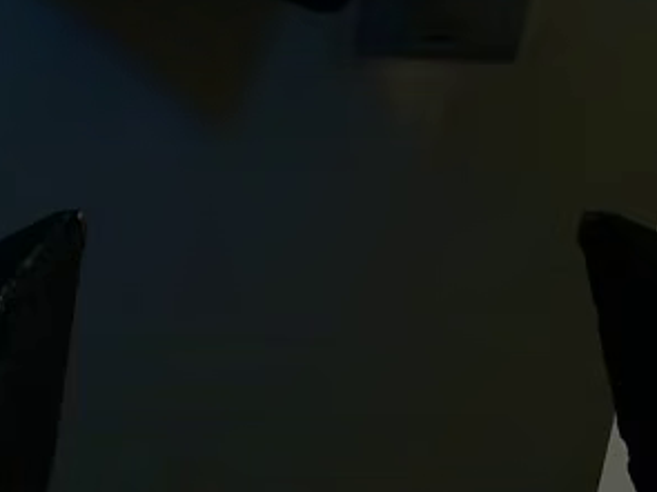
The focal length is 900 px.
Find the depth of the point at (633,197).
Seen from the camera, the point at (633,197) lies at a depth of 0.38 m.
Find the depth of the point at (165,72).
Seen from the camera, the point at (165,72) lies at a depth of 0.23 m.
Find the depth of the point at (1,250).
Seen from the camera, the point at (1,250) lies at a depth of 0.09 m.
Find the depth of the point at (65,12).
Seen from the camera, the point at (65,12) lies at a depth of 0.21 m.
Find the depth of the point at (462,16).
Seen from the camera, the point at (462,16) lies at a depth of 0.26 m.
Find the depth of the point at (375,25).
Seen from the camera, the point at (375,25) lies at a depth of 0.26 m.
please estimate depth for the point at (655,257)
Relative to the camera, the point at (655,257) sits at a depth of 0.10 m.
